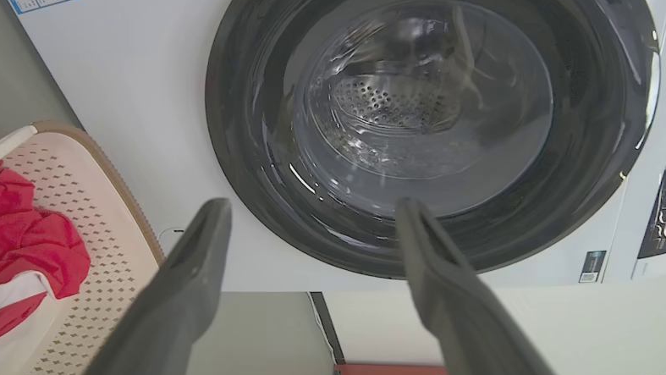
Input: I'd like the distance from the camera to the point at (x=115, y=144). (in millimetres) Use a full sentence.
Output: The point at (x=115, y=144) sits 565 mm from the camera.
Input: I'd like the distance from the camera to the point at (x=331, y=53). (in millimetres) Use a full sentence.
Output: The point at (x=331, y=53) sits 459 mm from the camera.
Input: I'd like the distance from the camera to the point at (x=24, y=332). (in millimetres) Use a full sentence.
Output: The point at (x=24, y=332) sits 467 mm from the camera.
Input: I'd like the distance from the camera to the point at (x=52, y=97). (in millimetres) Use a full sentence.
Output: The point at (x=52, y=97) sits 541 mm from the camera.
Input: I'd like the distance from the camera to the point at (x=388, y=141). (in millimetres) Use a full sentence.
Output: The point at (x=388, y=141) sits 553 mm from the camera.
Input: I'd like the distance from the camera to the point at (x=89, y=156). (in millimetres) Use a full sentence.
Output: The point at (x=89, y=156) sits 442 mm from the camera.
